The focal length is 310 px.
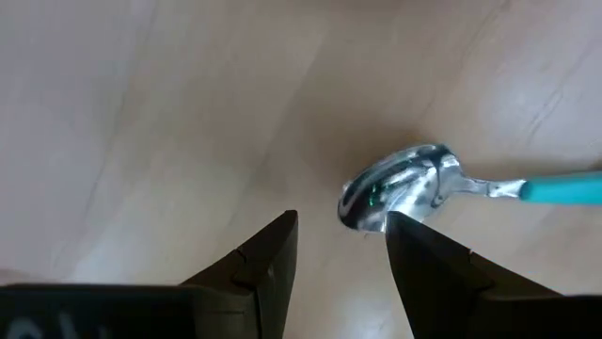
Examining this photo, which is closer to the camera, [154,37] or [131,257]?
[154,37]

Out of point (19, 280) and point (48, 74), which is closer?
point (48, 74)

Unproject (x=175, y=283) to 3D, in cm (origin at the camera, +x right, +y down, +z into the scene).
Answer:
(-5.5, 4.7, 12.9)

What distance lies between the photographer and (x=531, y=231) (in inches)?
6.14

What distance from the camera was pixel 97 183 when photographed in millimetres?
106

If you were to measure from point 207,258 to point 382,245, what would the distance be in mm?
78

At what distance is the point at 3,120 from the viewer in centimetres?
9.3

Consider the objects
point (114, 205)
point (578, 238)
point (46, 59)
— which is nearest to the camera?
point (46, 59)

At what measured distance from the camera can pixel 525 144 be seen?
13.3cm

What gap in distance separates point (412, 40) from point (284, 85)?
1.88 inches

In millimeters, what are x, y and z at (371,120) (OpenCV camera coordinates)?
(26, -20, 115)

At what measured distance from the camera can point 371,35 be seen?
0.338 ft

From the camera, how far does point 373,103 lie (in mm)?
113

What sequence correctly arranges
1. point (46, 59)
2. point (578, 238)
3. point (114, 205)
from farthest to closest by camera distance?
point (578, 238), point (114, 205), point (46, 59)

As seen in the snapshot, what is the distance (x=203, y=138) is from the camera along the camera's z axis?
10.7 centimetres

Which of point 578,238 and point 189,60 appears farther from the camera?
point 578,238

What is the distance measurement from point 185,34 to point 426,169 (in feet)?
0.31

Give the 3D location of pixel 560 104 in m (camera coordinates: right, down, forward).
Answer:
(0.109, -0.029, 0.128)

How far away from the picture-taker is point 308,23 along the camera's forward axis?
98 mm

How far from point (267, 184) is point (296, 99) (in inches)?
1.35

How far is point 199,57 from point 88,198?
0.210ft

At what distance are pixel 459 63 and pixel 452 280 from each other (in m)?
0.09

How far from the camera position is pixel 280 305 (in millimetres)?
79
